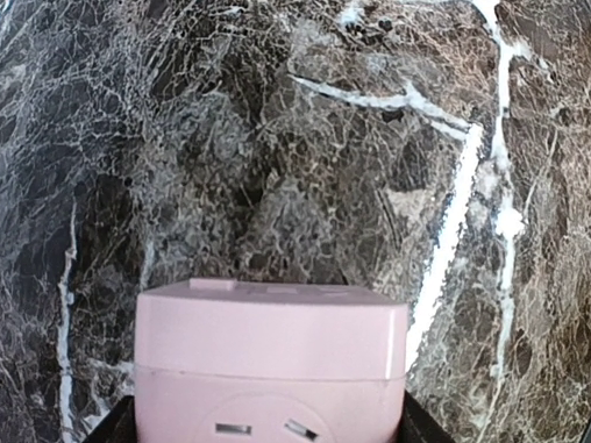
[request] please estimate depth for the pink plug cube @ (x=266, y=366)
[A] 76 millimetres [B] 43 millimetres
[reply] A
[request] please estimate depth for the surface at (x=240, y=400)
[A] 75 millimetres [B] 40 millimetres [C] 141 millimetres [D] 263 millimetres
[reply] A
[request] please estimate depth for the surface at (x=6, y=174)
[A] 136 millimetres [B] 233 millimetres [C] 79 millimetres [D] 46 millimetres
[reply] A
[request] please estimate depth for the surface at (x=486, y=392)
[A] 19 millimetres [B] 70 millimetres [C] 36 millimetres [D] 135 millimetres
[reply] D
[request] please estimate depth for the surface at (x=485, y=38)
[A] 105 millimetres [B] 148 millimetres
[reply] B
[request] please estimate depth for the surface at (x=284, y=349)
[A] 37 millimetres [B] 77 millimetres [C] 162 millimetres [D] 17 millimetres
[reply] B
